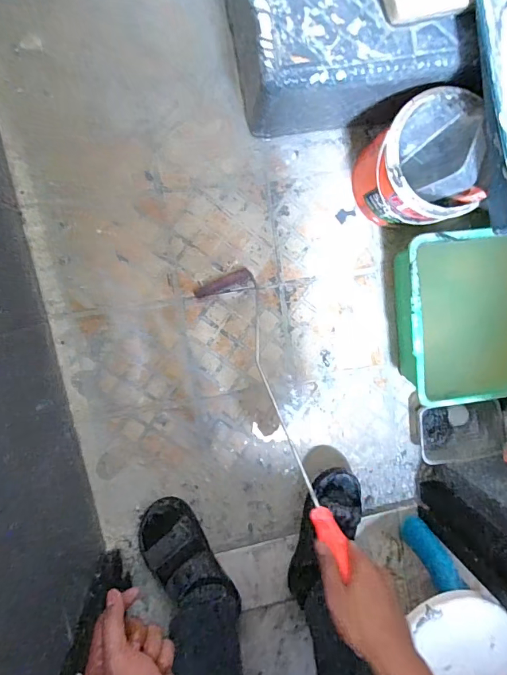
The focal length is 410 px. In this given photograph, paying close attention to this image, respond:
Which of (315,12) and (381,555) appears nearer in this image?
(315,12)

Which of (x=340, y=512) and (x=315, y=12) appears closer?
(x=315, y=12)

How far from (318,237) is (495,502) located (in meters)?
0.566

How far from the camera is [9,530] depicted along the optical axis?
50.1cm

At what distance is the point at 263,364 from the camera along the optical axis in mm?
811

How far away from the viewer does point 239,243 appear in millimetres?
787

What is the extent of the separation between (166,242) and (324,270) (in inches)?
12.33

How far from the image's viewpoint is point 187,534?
30.62 inches

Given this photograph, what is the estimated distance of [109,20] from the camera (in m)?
0.714

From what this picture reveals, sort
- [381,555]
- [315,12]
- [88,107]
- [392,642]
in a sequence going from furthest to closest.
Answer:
1. [381,555]
2. [88,107]
3. [315,12]
4. [392,642]

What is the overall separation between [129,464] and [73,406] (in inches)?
6.18

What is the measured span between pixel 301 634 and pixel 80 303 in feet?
2.706

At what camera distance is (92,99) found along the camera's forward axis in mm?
731

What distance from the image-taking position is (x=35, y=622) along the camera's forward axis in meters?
0.521

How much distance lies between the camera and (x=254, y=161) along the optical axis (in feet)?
2.532

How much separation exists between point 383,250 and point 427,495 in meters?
0.521

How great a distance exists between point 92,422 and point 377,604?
0.577 metres

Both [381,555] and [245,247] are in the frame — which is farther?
[381,555]

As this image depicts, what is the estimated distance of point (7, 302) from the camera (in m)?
0.588

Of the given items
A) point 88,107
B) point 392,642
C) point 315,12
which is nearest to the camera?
point 392,642

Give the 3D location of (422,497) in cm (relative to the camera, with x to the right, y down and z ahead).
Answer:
(36.1, 34.3, 87.6)

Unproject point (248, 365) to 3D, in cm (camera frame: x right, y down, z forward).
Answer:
(-1.1, 5.5, 81.1)

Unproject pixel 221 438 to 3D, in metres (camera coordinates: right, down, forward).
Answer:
(-0.066, 0.204, 0.828)
